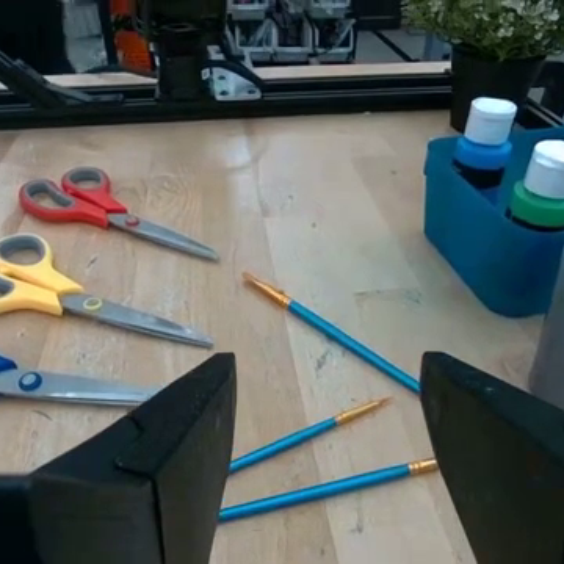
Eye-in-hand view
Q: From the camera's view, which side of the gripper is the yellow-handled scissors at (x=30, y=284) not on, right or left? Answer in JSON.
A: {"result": "right"}
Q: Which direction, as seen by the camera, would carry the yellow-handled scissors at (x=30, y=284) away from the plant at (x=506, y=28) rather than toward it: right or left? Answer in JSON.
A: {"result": "left"}
